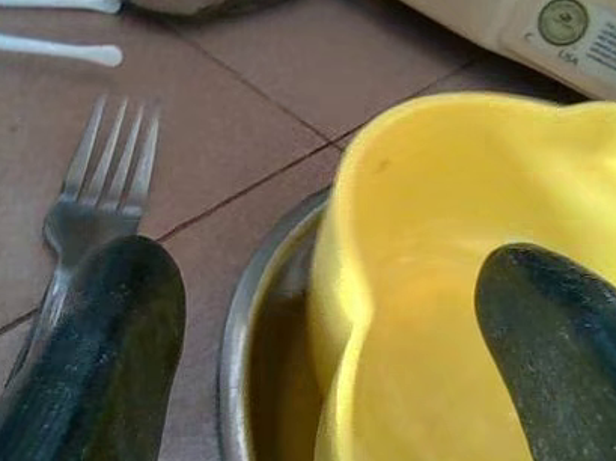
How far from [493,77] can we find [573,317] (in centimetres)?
23.6

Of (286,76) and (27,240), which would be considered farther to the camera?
(286,76)

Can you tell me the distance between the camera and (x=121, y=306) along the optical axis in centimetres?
7.7

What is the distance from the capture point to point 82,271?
8.8 centimetres

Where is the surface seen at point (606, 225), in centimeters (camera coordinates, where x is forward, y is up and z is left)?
(16.7, 0.1, -8.2)

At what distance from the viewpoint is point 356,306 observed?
0.10 m

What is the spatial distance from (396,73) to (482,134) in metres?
0.13

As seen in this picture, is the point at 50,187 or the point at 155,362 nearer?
the point at 155,362

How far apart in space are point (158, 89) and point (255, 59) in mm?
50

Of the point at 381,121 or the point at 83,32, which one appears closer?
the point at 381,121

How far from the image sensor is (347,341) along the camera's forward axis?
3.69 inches

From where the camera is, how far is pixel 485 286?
4.20 inches

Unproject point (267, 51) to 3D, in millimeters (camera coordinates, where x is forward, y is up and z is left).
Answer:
(260, 77, 18)

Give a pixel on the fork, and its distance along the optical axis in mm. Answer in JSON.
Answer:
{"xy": [89, 207], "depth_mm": 173}

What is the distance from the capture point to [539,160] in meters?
0.17

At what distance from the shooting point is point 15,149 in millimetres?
181

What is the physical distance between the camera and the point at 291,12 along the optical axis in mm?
289

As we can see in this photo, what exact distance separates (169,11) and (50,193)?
0.345ft
